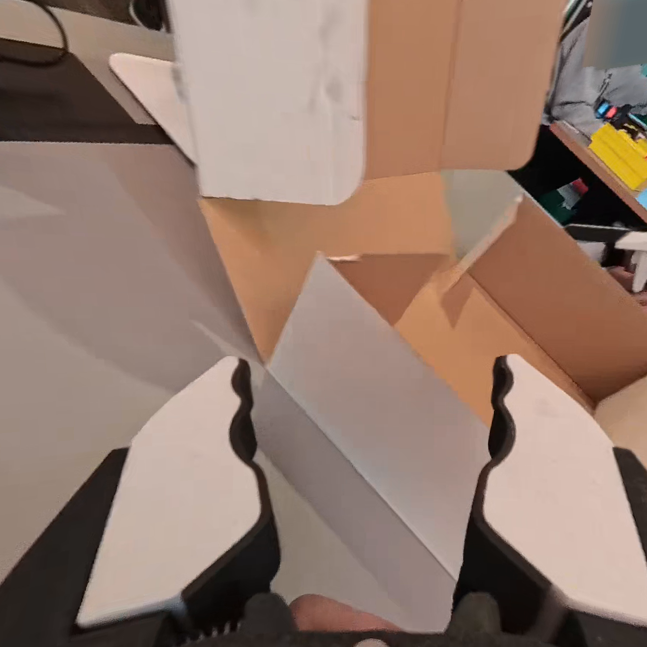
Estimate how far from the lens point (17, 251) is. Tell me briefly.
Answer:
Looks like 25.9 centimetres.
Is it more than 10 centimetres from the camera to point (55, 553)? Reply YES or NO.
Answer:
NO
Which object, point (426, 207) or point (237, 85), has more distance to the camera? Answer in a sentence.
Answer:
Point (426, 207) is the more distant one.
Distance, the cardboard box located at (547, 321) to point (108, 197)? Tell me briefly.
Answer:
roughly 41.4 centimetres
From the camera, how far is the cardboard box located at (547, 321)? Tell me briefly.
Answer:
Roughly 42.2 centimetres from the viewpoint.
